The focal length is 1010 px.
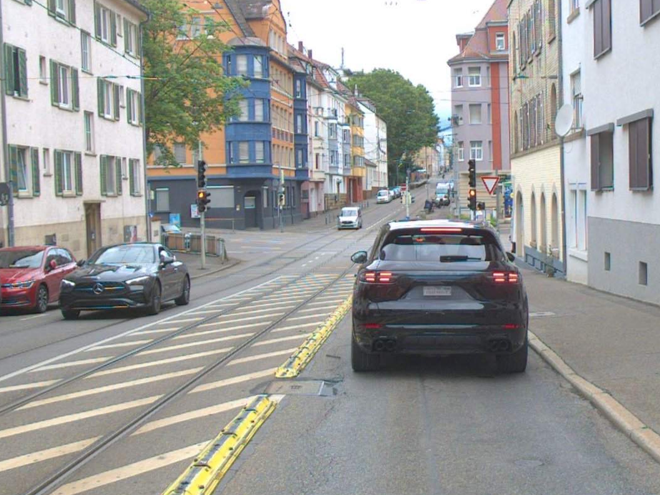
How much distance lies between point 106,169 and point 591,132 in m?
23.2

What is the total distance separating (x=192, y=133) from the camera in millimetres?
50891

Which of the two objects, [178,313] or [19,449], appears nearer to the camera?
[19,449]

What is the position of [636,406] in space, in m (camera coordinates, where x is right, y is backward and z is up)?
(2.66, -8.56, -1.32)

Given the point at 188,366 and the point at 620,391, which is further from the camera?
the point at 188,366

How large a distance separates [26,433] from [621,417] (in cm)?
487

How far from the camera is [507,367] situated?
1091 centimetres

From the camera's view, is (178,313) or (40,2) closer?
(178,313)

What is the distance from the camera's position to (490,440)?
301 inches

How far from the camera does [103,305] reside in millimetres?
20583

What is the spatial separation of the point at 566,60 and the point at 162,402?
68.0 feet

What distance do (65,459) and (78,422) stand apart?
141cm

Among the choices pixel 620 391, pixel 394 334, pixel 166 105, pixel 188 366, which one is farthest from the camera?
pixel 166 105

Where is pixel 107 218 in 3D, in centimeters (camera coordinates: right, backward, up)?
(-878, -4111, 110)

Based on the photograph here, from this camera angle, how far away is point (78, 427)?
8.63m

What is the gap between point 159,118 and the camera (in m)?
49.3

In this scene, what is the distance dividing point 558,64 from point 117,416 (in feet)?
75.7

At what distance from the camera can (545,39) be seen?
31.9m

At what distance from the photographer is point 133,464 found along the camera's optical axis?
7084 millimetres

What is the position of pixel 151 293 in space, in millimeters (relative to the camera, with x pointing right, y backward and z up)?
(-3569, -20832, -867)

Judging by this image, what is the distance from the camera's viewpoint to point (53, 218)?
35.2 metres

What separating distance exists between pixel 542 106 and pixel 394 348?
23.8 meters

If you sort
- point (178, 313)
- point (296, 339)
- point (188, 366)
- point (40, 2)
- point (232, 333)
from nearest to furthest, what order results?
1. point (188, 366)
2. point (296, 339)
3. point (232, 333)
4. point (178, 313)
5. point (40, 2)
